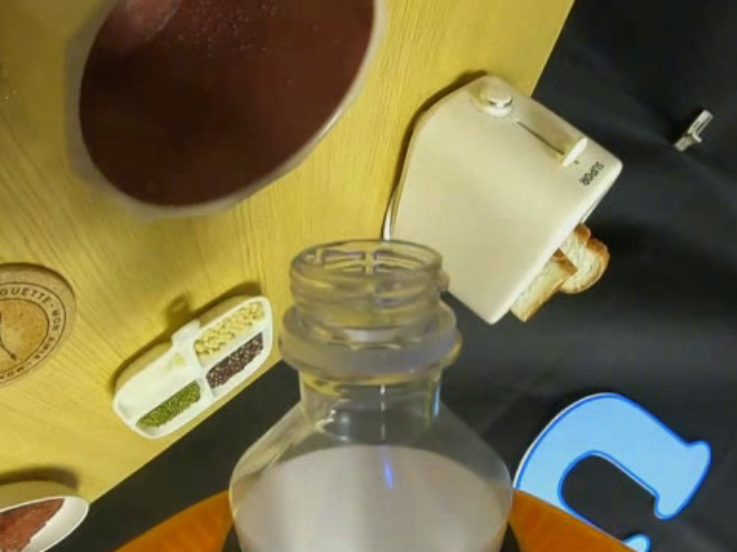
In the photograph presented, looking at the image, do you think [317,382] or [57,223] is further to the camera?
[57,223]

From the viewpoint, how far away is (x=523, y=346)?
68.8cm

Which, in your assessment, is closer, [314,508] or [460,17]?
[314,508]

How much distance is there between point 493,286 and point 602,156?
165 millimetres

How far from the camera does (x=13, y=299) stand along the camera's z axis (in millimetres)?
193

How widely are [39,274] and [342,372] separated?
0.624 feet

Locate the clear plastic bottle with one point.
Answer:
[370,472]

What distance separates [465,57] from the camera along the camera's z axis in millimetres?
388

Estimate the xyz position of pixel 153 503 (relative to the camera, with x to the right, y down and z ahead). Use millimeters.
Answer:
(-274, 329, 535)

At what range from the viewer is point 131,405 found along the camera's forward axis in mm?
317

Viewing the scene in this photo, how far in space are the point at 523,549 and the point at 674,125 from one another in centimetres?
109.3

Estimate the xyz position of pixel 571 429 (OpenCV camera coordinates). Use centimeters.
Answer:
(28.2, 24.7, 63.3)

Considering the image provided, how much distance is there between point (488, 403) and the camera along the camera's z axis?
64.5cm

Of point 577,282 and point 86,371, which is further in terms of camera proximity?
point 577,282

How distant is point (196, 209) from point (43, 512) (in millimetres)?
377

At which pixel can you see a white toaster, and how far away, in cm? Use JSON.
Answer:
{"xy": [500, 194], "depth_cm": 36.8}

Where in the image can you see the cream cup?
[199, 49]

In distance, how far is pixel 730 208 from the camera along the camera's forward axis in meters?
0.864

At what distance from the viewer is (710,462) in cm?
61.3

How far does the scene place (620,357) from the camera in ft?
2.270
